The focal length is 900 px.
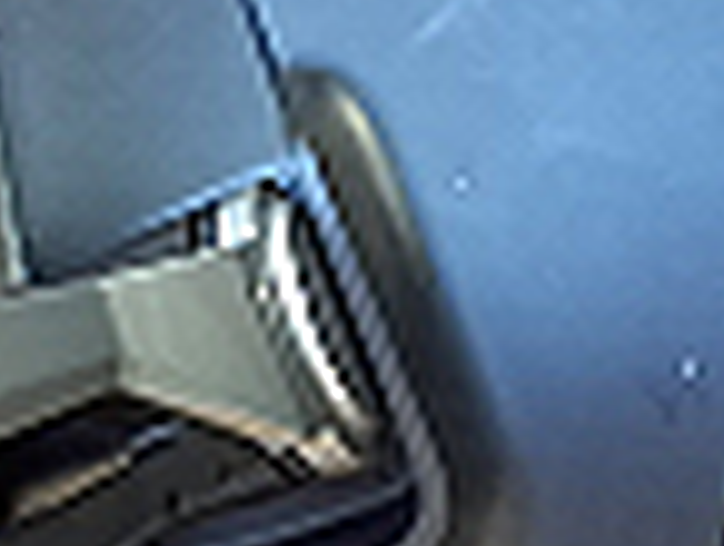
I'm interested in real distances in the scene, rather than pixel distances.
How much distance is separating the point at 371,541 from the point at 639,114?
21.1 centimetres

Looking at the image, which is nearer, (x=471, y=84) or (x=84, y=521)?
(x=84, y=521)

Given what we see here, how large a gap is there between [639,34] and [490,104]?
0.219 feet

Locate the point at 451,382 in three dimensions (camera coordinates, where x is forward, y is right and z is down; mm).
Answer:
(387, 37, 46)

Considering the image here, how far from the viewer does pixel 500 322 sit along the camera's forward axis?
389 millimetres

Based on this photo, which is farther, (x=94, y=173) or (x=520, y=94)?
(x=94, y=173)

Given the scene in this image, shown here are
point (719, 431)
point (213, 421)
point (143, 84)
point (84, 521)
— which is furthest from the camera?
point (143, 84)

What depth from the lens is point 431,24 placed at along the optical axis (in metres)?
0.410

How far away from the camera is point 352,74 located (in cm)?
41.7

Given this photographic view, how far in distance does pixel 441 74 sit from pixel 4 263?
0.269 metres

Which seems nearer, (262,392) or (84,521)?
(84,521)

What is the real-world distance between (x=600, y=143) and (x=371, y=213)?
10.0 centimetres

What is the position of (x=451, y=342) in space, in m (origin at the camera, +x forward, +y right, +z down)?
(0.391, 0.037, 0.029)

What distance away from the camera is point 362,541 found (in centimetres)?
39.0

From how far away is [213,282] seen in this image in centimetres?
30.7

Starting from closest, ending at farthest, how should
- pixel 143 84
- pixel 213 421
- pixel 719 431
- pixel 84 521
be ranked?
pixel 84 521
pixel 213 421
pixel 719 431
pixel 143 84

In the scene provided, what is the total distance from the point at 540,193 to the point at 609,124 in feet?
0.133

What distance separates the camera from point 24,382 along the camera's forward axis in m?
0.209

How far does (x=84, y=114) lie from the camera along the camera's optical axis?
496mm

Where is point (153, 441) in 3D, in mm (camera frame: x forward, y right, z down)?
(286, -67, 54)

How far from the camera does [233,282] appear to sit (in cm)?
31.7

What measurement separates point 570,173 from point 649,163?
0.031 metres

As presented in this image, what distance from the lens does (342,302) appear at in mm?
374
